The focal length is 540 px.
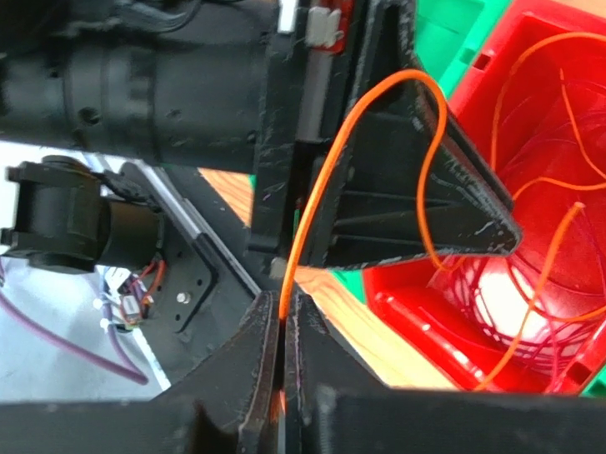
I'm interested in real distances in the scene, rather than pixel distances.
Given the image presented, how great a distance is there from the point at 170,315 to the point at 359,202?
340 millimetres

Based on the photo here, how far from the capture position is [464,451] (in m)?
0.032

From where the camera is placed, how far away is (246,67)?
0.503ft

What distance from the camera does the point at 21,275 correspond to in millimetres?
703

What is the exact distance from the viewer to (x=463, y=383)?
0.275m

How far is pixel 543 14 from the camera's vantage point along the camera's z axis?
241mm

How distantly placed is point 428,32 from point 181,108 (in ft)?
0.845

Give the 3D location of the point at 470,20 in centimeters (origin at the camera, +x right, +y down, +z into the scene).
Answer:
(9.3, -11.5, 30.5)

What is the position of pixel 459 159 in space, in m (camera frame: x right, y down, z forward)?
(0.051, -0.022, 0.179)

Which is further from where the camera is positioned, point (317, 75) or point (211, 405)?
point (317, 75)

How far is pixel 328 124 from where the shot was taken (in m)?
0.154

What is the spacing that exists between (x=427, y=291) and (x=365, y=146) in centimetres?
18.0

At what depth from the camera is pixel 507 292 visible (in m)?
0.306

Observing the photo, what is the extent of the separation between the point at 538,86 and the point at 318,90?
0.184 m

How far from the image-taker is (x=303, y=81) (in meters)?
0.141

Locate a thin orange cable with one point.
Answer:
(334, 150)

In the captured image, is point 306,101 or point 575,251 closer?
point 306,101
